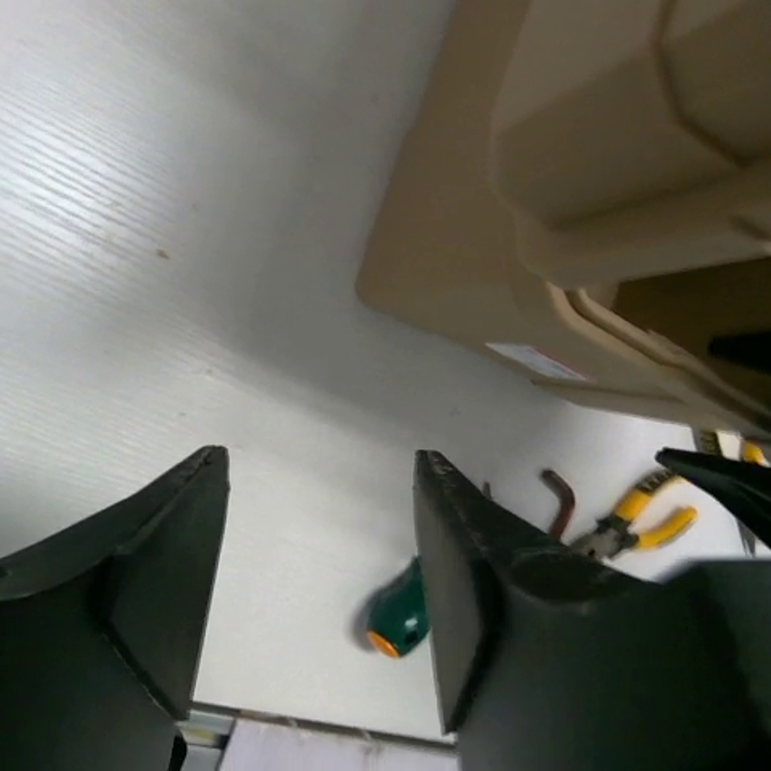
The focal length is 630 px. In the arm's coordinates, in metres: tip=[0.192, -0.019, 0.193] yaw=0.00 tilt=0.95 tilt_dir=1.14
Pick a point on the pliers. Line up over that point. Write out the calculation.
Pliers: pixel (612, 537)
Where the gripper would land: (144, 409)
Error right in the picture ≈ 0.331 m
Error up in the picture ≈ -0.106 m
Picture right, in the arm's axes = (cos(yaw), sin(yaw)) = (cos(0.00), sin(0.00)) = (1.000, 0.000)
Picture up, in the arm's axes = (-sin(yaw), cos(yaw)) = (0.000, 1.000)
Move = error right × picture right + error up × picture up = 0.331 × (1.000, 0.000) + (-0.106) × (0.000, 1.000) = (0.331, -0.106) m
New position = tip + move = (0.192, -0.019) + (0.331, -0.106) = (0.523, -0.125) m
Length of the move = √(0.331² + (-0.106)²) = 0.348 m
Lined up already (within 0.02 m)? 0.348 ≥ 0.02, so no
